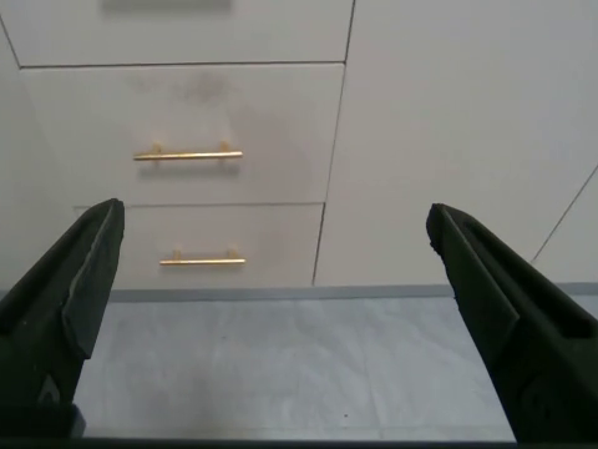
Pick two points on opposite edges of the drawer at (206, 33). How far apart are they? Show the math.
True size ≈ 38.5 cm
Opposite edges: (8, 33), (348, 33)
Size in the image = 348 - 8 = 340 px
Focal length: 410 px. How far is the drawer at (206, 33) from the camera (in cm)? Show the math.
Distance = focal length · true size / size in the image = 410 · 38.5 / 340 = 46.4 cm
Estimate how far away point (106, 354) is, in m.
0.743
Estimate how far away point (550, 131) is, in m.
0.571
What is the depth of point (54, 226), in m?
0.666
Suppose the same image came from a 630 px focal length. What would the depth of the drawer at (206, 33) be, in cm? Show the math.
Distance = focal length · true size / size in the image = 630 · 38.5 / 340 = 71.3 cm
